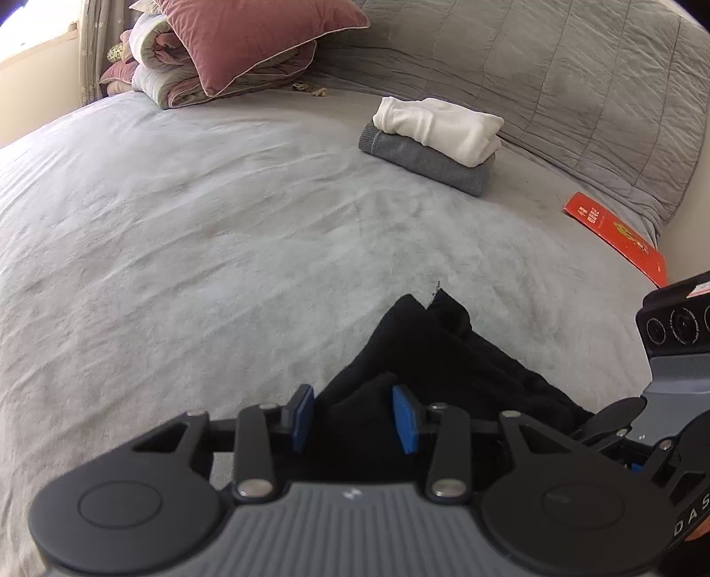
The distance from the camera to point (298, 61) is 75.0 cm.
The straight-line distance between point (307, 512) and point (298, 61) is 104.5 cm.
The depth of point (328, 65) is 80.4 cm.
Point (138, 395) lies at a distance from point (405, 306) of about 17.2 cm.
